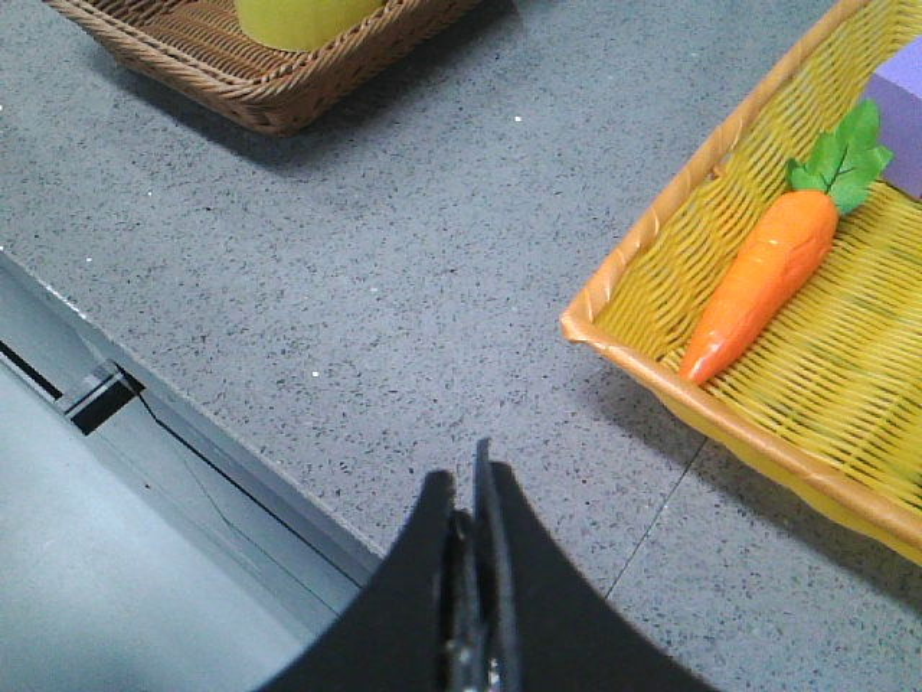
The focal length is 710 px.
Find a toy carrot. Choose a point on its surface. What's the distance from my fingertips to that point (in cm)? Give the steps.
Where the fingertips would meet: at (474, 524), depth ≈ 11.7 cm
Toy carrot: at (782, 251), depth ≈ 35.9 cm
Forward = object depth − fingertip depth = 35.9 − 11.7 = 24.2 cm
Right of the fingertips ≈ 16.1 cm
Down from the fingertips ≈ -7.1 cm
Straight-line distance = √(forward² + right² + down²) = √(24.2² + 16.1² + (-7.1)²) = 29.9 cm
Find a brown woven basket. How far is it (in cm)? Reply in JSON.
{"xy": [219, 54], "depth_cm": 52.2}
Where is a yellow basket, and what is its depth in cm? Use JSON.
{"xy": [817, 407], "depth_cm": 34.5}
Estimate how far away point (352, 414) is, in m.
0.353
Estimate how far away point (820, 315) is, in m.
0.377
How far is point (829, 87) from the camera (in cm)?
43.5
